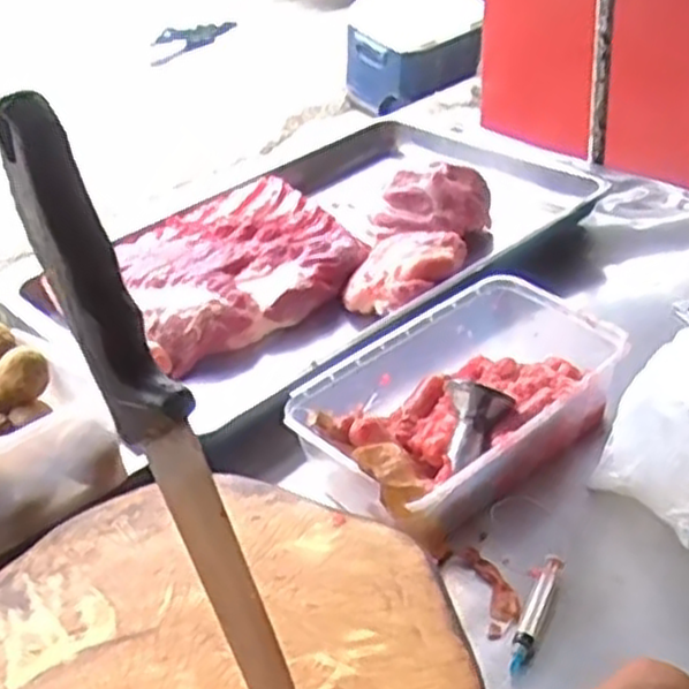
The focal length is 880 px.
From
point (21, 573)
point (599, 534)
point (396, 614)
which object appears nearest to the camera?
point (396, 614)

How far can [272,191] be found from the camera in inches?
41.40

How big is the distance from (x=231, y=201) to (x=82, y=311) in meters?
0.733

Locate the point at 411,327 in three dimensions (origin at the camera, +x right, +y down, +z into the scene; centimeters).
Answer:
(5.7, -1.4, 74.0)

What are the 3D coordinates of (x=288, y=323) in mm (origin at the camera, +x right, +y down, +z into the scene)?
(-56, -21, 885)

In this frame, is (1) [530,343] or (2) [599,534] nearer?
(2) [599,534]

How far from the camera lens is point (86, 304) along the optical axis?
1.113 ft

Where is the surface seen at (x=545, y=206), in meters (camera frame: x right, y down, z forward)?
(0.239, -0.163, 1.040)

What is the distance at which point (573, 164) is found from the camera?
1101 mm

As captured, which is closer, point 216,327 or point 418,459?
point 418,459

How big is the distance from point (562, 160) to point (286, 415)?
25.39 inches

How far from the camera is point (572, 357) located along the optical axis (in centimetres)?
76.9

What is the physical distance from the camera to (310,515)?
56.0 cm

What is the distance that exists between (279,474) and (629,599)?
0.933 ft

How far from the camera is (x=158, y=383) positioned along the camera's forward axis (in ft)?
1.129

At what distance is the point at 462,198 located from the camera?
0.986m

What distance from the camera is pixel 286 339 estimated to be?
0.898 m

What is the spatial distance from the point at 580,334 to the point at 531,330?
1.91 inches

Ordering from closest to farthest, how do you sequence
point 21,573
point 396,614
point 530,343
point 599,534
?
point 396,614 → point 21,573 → point 599,534 → point 530,343

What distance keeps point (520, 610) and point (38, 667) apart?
0.303 m

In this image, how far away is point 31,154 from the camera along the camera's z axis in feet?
1.059

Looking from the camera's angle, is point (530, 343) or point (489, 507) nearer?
point (489, 507)

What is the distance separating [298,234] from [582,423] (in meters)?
0.396
